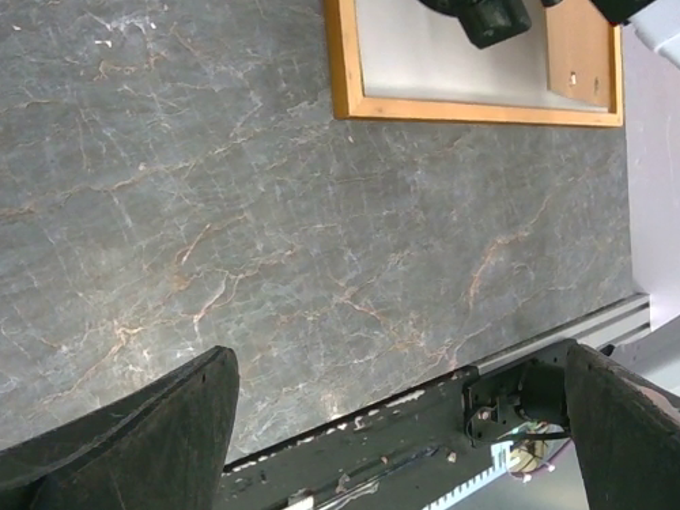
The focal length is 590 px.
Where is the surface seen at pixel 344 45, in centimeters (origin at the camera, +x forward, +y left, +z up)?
(46.5, -0.5, 16.1)

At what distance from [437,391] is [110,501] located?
48.9 cm

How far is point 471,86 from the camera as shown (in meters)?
0.562

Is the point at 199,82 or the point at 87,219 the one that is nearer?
the point at 87,219

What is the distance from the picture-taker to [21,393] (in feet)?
1.154

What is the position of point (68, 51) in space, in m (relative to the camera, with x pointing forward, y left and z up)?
(0.365, 0.156, 0.118)

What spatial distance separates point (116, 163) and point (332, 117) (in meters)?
0.170

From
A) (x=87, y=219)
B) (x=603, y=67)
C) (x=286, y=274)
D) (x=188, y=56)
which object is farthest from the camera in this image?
(x=603, y=67)

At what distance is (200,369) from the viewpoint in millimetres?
126

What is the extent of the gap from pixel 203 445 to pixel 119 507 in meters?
0.035

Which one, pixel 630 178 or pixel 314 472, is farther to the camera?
pixel 630 178

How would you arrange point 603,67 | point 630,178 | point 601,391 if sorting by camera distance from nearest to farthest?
1. point 601,391
2. point 603,67
3. point 630,178

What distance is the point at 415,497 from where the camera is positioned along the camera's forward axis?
53.3 centimetres

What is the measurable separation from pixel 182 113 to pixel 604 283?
1.868 ft

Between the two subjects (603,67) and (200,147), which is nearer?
(200,147)

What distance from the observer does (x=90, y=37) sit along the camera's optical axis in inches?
14.64

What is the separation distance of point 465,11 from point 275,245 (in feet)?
0.790

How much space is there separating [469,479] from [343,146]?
1.167ft

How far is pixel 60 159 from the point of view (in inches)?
14.29

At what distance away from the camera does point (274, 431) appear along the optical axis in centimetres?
44.9

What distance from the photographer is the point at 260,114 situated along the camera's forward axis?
439mm

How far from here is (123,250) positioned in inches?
15.10

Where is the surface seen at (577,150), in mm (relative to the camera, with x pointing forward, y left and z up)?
(688, -287, 127)
